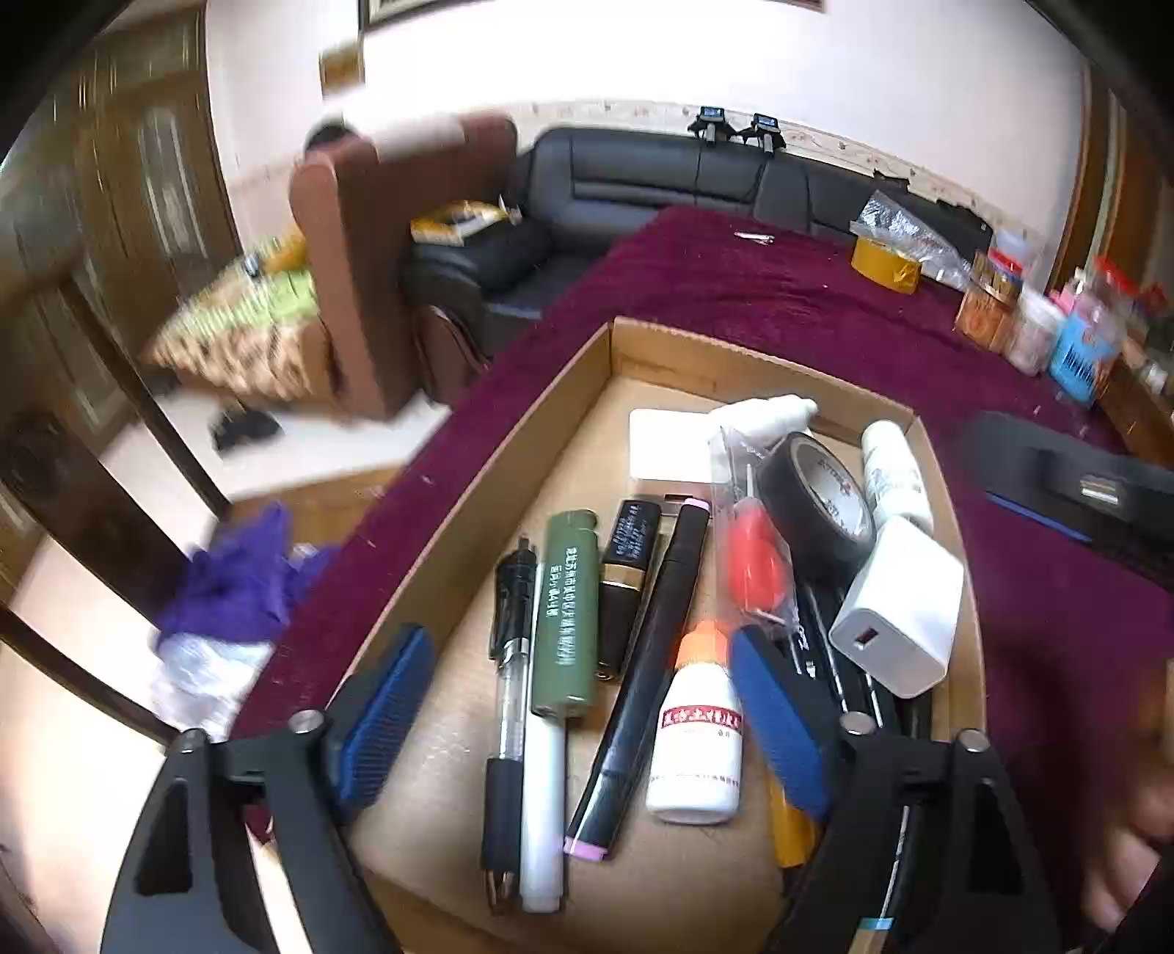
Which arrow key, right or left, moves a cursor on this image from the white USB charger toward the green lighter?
Left
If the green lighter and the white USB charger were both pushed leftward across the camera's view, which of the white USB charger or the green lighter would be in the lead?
The green lighter
